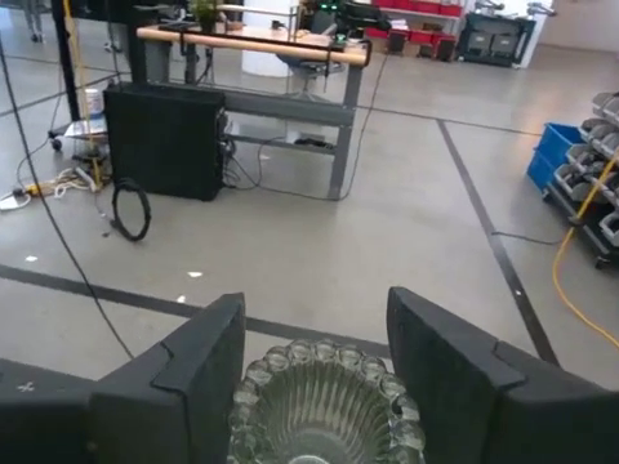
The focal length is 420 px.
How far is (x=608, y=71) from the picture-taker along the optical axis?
576.9 centimetres

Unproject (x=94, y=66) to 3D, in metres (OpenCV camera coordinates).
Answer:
(-1.921, -1.484, 3.598)

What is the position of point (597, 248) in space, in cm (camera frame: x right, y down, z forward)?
(158.2, 8.9, 239.2)

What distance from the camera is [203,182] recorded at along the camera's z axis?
2329 mm

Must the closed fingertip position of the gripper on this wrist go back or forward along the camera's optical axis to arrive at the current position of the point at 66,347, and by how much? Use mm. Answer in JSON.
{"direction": "forward", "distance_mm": 1275}

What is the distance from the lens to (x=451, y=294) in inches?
75.90

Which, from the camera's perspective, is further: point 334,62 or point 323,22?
point 323,22

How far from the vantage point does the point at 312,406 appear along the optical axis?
0.10 meters

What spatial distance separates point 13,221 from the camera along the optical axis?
196.9 cm

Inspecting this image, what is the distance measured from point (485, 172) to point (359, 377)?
11.203ft

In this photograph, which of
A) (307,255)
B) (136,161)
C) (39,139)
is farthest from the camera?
(39,139)

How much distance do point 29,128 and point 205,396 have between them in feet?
11.85

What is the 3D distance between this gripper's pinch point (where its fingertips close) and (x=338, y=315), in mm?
1633

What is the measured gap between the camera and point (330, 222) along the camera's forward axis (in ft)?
7.66

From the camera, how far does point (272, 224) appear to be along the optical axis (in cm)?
223.9

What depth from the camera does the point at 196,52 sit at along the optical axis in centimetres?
280.4

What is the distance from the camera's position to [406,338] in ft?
0.31

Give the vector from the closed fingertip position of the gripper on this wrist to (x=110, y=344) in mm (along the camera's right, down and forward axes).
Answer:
(-708, 380, 1315)

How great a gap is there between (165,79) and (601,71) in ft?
19.20

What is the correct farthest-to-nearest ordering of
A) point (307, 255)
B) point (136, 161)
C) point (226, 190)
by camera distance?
1. point (226, 190)
2. point (136, 161)
3. point (307, 255)

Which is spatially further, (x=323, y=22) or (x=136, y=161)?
(x=323, y=22)

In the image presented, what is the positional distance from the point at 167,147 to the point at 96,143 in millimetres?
544

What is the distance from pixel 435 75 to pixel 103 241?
15.274 feet

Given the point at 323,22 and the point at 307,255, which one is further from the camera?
the point at 323,22

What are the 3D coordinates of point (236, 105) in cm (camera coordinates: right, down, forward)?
(-42.8, -74.2, 241.9)

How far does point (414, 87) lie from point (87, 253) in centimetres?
408.3

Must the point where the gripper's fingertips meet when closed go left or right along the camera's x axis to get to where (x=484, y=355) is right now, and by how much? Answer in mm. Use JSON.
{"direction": "right", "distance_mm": 26}
